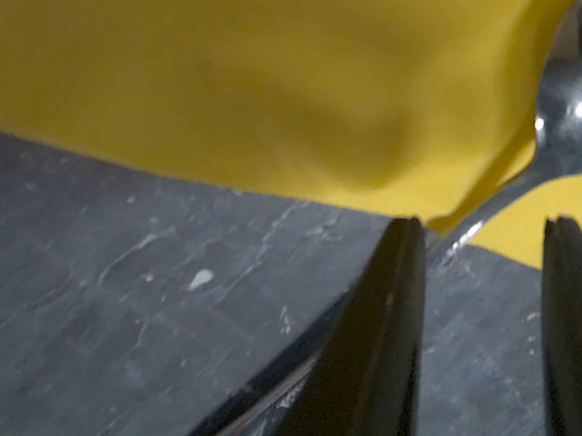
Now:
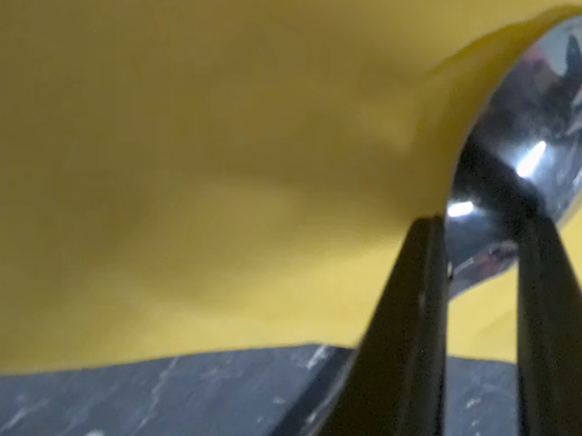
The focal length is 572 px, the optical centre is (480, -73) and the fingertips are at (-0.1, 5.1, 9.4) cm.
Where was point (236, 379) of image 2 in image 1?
[335, 243]
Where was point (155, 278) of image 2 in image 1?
[290, 121]
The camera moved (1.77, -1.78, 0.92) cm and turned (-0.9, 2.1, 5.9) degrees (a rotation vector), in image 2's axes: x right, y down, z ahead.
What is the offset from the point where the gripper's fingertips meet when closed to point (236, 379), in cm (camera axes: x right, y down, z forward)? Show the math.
Match in image 1: (335, 243)
Lens distortion: small
With the camera's turn undone = (335, 243) rotated by (0.9, -2.1, -5.9) degrees = (347, 248)
Parallax in y = 248 − 379 = -131 px
Pixels from centre = 248 − (-73) = 321 px
Depth = (focal length × move down − pixels from centre × move ahead) ÷ parallax = (572 × (-1.78) − 321 × 0.92) ÷ (-131) = (-1018.16 − 295.32) ÷ (-131) = -1313.48 ÷ (-131) = 10.0 cm
Right of the camera ≈ -4.3 cm
Down from the camera ≈ 7.4 cm
From the fingertips = (right, down, depth) − fingertips = (-4.3, 7.4, 10.0) − (-0.1, 5.1, 9.4) = (-4.2, 2.3, 0.6) cm
Is that point where the fingertips would close? no
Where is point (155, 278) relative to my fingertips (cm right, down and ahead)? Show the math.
Match in image 1: (290, 121)
Lens distortion: small
With the camera's turn undone = (290, 121) rotated by (0.9, -2.1, -5.9) degrees = (288, 133)
Parallax in y = 133 − 278 = -145 px
Pixels from centre = 133 − (-73) = 206 px
Depth = (focal length × move down − pixels from centre × move ahead) ÷ parallax = (572 × (-1.78) − 206 × 0.92) ÷ (-145) = (-1018.16 − 189.52) ÷ (-145) = -1207.68 ÷ (-145) = 8.3 cm
Right of the camera ≈ -4.8 cm
Down from the camera ≈ 4.8 cm
From the fingertips = (right, down, depth) − fingertips = (-4.8, 4.8, 8.3) − (-0.1, 5.1, 9.4) = (-4.7, -0.3, -1.1) cm
Is that point where the fingertips would close? maybe
